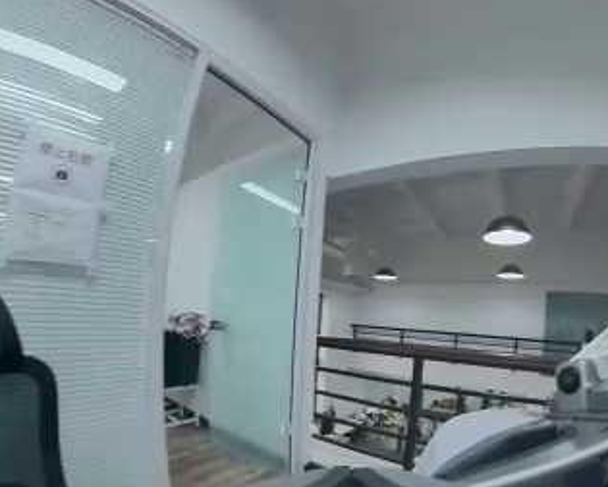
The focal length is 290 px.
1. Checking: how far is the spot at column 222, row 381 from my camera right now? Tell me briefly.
Depth: 2.16 metres.
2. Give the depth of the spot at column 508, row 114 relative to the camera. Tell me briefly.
Close to 1.53 metres.
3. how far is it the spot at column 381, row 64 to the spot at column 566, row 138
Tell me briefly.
About 1.50 metres apart.
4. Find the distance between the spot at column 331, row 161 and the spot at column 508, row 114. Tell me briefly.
About 1.23 metres.
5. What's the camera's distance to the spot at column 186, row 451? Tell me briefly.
1.87 metres.
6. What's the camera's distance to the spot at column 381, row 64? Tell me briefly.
I'd estimate 2.26 metres.
